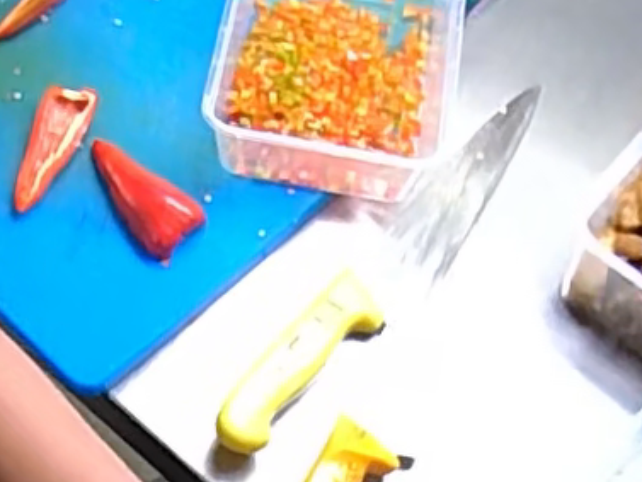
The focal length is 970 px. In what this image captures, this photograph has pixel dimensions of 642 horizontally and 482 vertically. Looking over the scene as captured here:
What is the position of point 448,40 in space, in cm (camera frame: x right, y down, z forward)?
(8.7, -14.1, 70.9)

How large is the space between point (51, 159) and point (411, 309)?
9.91 inches

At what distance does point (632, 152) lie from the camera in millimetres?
627

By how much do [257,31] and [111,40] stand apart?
10.4cm

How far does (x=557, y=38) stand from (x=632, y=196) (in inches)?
7.83

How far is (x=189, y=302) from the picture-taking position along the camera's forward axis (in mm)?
588

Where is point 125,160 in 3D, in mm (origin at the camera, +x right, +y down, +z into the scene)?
(-126, -52, 615)

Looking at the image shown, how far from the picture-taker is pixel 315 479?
0.52 metres

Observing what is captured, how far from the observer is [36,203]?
601 mm

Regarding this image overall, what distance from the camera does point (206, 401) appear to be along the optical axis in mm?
555

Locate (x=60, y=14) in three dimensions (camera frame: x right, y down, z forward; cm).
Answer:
(-18.9, -16.5, 69.2)

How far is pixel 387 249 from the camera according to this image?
651 mm

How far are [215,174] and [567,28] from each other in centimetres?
32.7

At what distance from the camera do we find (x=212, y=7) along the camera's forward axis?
711 mm

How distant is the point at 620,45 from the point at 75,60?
1.367 feet

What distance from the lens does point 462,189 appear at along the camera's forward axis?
0.68 metres

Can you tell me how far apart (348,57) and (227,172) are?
0.403 ft

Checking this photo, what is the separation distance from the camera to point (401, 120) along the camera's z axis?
0.67 meters
